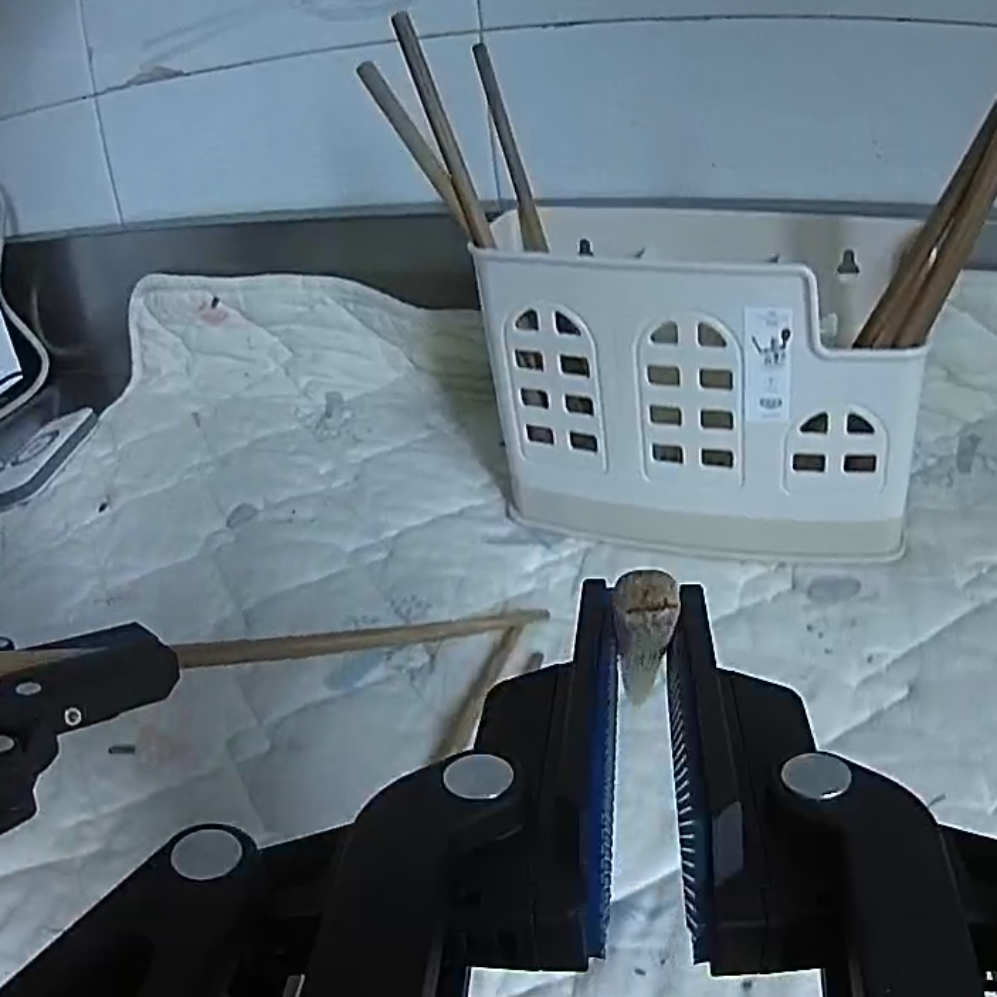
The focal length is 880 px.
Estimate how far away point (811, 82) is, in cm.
46.5
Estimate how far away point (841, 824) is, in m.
0.073
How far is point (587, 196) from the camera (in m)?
0.526
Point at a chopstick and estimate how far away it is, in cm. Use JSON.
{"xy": [407, 37], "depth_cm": 32.2}
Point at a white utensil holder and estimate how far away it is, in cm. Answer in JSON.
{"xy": [684, 402], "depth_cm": 36.7}
